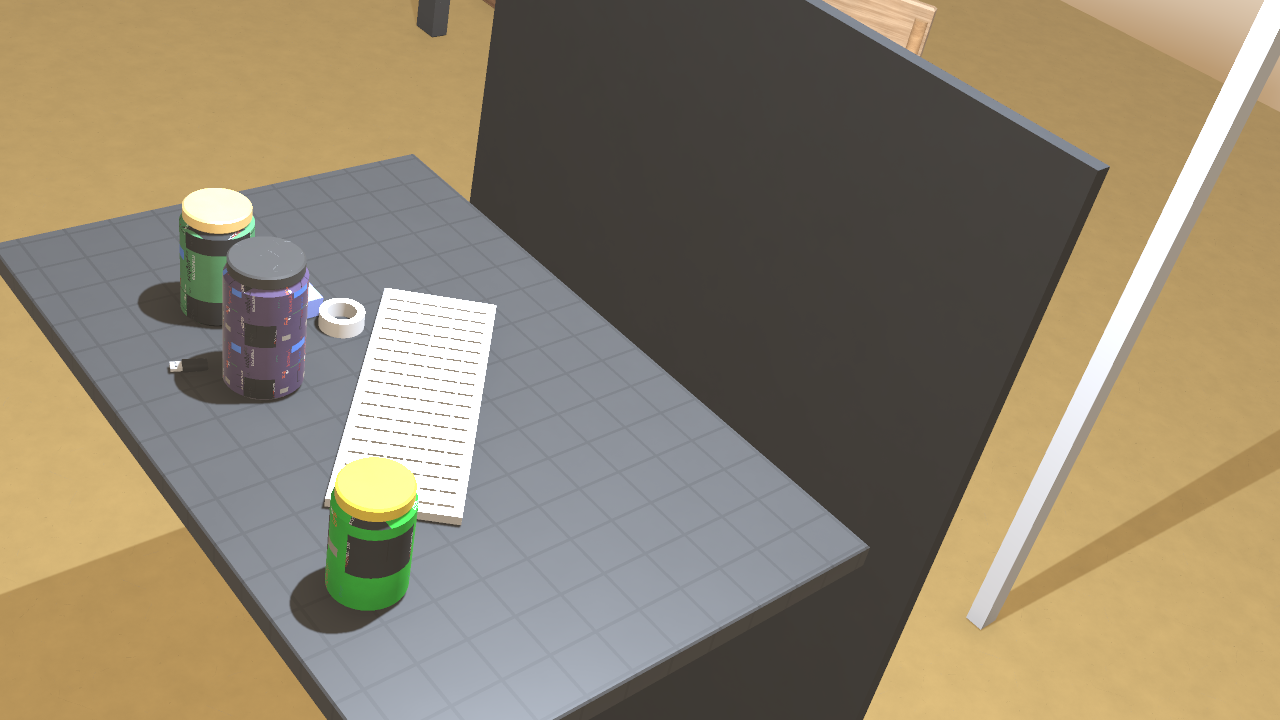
Operator: Report the depth value at the jar @ (x=208, y=248). In m, please.
Robot: 1.40 meters
Operator: i need the depth for point (x=263, y=703)
In m, please.
Robot: 2.13 meters
Operator: Using depth, how far is the jar @ (x=208, y=248) from point (x=413, y=460) in m?
Robot: 0.32 meters
Operator: Camera distance of the USB stick @ (x=189, y=365) in m?
Robot: 1.40 meters
Operator: Is point (x=266, y=261) nearer than 0.5 meters to the camera or not?
Robot: no
